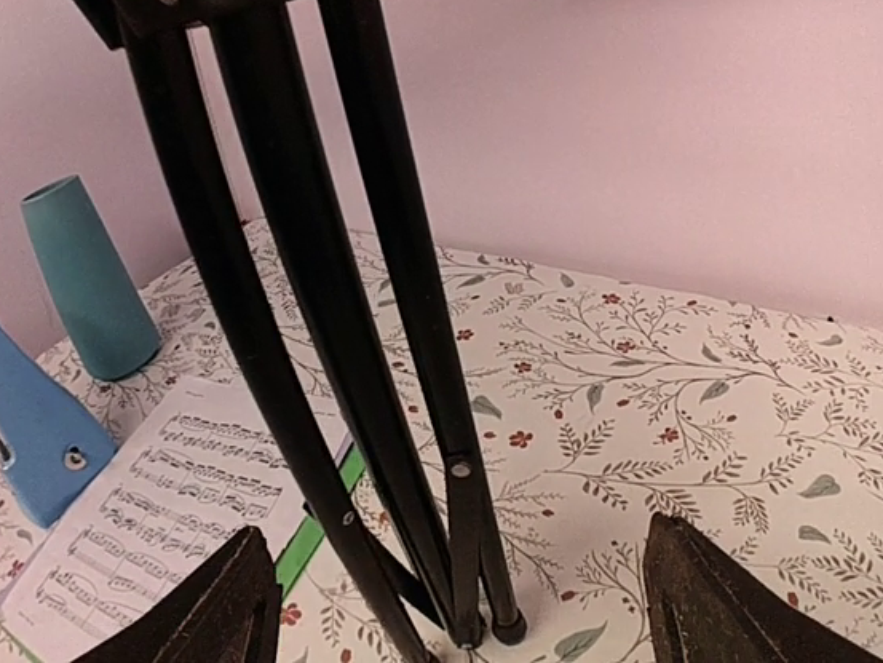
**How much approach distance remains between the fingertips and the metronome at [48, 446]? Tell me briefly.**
About 191mm.

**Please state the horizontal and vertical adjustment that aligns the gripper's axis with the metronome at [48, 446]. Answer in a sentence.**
It's 332mm left and 184mm down in the gripper's frame.

